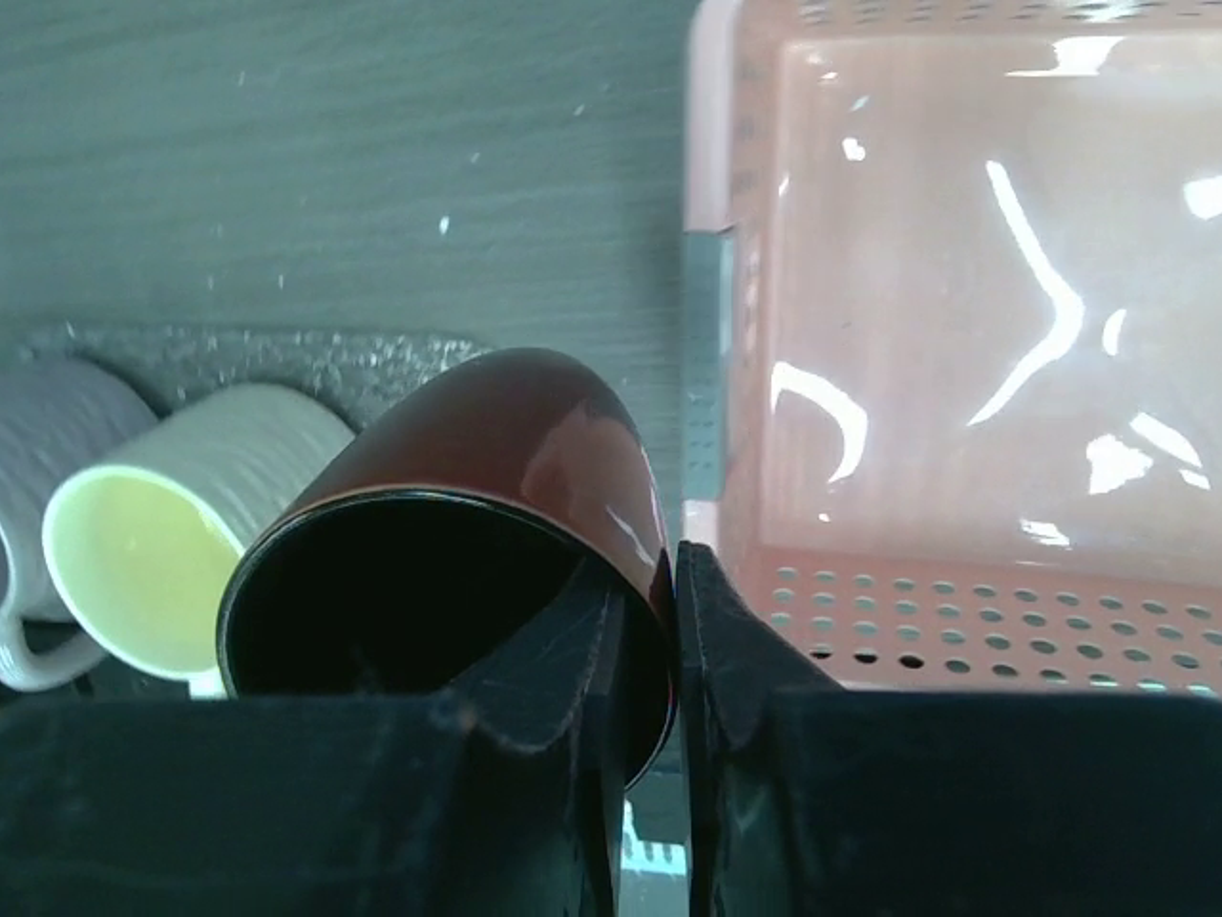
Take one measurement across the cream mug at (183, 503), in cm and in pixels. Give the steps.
Physical size ≈ 11.6 cm
Endpoints: (109, 650), (244, 384)
Size in the image = √((244 − 109)² + (650 − 384)²) = 298 px
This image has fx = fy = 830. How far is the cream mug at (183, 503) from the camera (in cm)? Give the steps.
Distance = focal length × physical size ÷ size in the image = 830 × 11.6 ÷ 298 = 32.3 cm
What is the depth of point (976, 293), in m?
0.291
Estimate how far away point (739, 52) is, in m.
0.211
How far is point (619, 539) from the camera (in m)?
0.115
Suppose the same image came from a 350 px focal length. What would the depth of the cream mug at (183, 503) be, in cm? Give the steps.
Distance = focal length × physical size ÷ size in the image = 350 × 11.6 ÷ 298 = 13.6 cm
